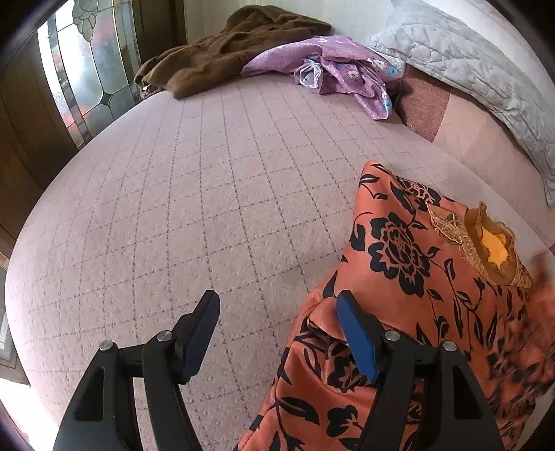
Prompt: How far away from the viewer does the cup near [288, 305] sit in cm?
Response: not in this picture

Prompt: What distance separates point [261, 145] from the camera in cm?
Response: 24.3

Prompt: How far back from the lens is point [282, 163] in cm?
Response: 22.8

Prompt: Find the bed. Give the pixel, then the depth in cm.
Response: [208, 208], 19.1 centimeters

